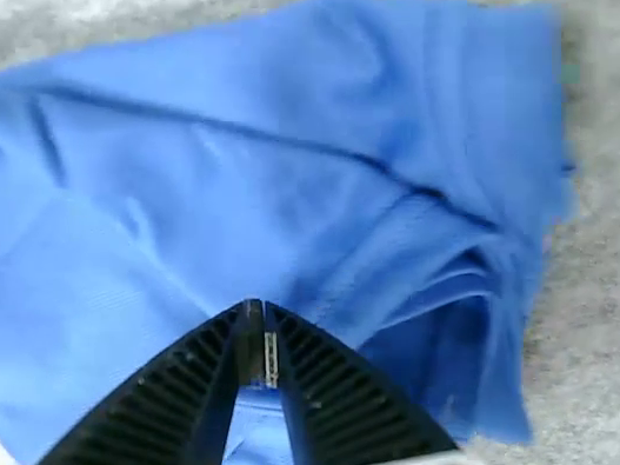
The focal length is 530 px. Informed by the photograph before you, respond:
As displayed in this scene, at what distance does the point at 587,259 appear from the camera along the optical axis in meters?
0.162

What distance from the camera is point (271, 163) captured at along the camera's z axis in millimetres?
150

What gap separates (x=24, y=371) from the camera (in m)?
0.181

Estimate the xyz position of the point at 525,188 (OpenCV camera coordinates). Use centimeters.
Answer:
(5.9, -1.2, 15.1)

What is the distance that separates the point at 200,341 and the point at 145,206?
59 millimetres

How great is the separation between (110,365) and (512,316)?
0.131m

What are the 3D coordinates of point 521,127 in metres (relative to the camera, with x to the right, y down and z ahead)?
(0.055, -0.027, 0.144)

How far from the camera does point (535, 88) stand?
5.44 inches

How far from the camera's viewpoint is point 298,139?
14.9 cm

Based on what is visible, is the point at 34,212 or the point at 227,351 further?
the point at 34,212

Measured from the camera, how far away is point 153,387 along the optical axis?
97 millimetres

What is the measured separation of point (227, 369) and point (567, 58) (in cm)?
10.9

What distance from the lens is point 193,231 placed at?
0.520 feet

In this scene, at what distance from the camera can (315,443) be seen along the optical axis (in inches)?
3.42

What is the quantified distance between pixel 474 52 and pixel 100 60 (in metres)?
0.097

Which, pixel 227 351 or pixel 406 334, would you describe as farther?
pixel 406 334
